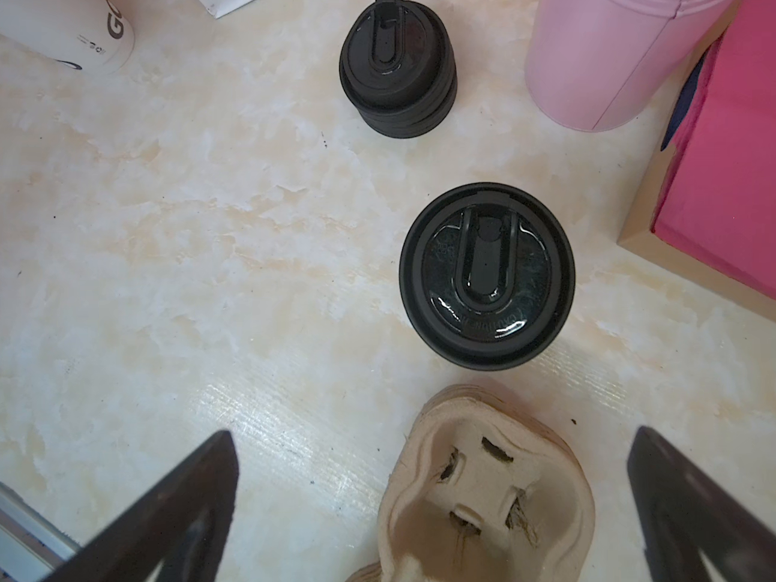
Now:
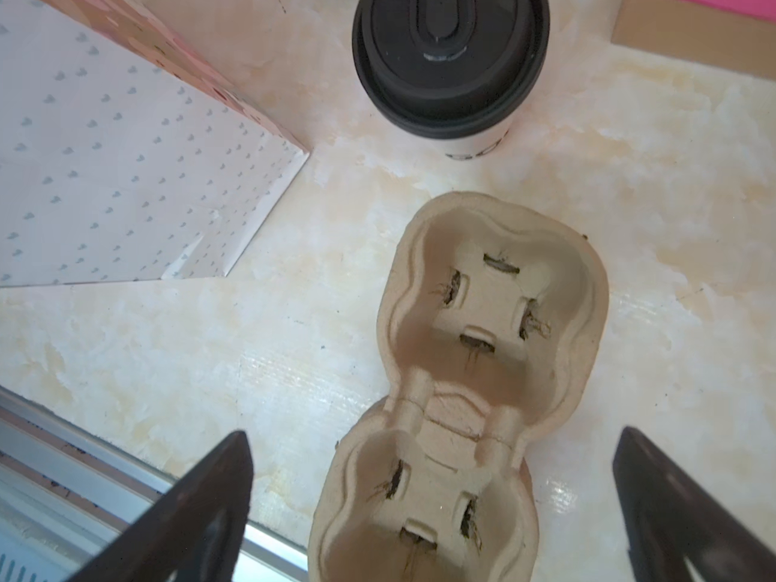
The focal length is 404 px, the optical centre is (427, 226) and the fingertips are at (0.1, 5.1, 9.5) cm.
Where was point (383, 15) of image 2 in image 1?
[432, 257]
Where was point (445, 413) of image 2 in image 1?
out of view
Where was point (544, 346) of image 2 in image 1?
[529, 553]
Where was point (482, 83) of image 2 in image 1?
[511, 346]
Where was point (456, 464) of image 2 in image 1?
out of view
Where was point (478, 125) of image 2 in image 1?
[500, 368]
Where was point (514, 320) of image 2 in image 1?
[503, 508]
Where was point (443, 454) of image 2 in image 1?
out of view
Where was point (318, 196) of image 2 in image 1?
[330, 330]
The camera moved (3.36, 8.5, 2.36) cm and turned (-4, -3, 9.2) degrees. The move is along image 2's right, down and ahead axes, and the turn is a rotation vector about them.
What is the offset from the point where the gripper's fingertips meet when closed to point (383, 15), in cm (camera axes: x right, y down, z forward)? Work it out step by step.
Match in image 1: (432, 257)
Lens distortion: small, but non-square pixels can throw off triangulation
Estimated depth ≈ 17.6 cm
Right of the camera ≈ -1.9 cm
Down from the camera ≈ -8.6 cm
From the fingertips = (right, down, depth) − fingertips = (-1.9, -8.6, 17.6) − (0.1, 5.1, 9.5) = (-2.0, -13.7, 8.1) cm
Between the fingers? no
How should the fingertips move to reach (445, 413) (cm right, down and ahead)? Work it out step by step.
Match in image 1: out of view, so can't triangulate
Estimated depth ≈ 20.2 cm
Right of the camera ≈ 0.9 cm
Down from the camera ≈ 8.7 cm
From the fingertips = (right, down, depth) − fingertips = (0.9, 8.7, 20.2) − (0.1, 5.1, 9.5) = (0.8, 3.6, 10.7) cm
Between the fingers? no
